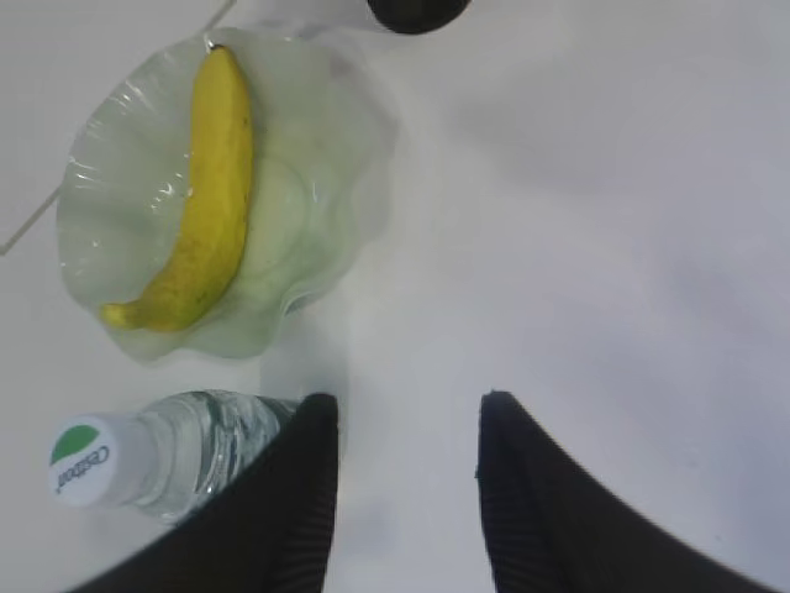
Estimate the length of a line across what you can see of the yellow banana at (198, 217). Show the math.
Actual span ≈ 16.5 cm
Edge pixels: (153, 329), (248, 95)
Apparent span = √((248 − 153)² + (329 − 95)²) = 253 px
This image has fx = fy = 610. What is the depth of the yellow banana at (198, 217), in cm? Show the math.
Depth = focal length × actual span / apparent span = 610 × 16.5 / 253 = 39.8 cm
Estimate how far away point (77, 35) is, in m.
0.509
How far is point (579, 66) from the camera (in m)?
0.378
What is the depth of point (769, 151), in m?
0.335
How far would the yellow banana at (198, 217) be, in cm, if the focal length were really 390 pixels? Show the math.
Depth = focal length × actual span / apparent span = 390 × 16.5 / 253 = 25.4 cm
